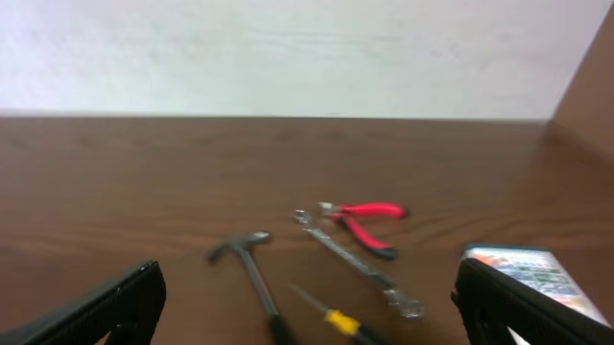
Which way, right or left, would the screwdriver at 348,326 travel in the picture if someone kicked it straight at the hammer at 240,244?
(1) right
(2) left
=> 2
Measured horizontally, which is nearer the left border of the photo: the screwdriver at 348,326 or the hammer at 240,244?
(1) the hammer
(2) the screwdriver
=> 1
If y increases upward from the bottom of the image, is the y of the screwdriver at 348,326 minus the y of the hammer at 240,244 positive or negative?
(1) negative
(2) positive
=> 1
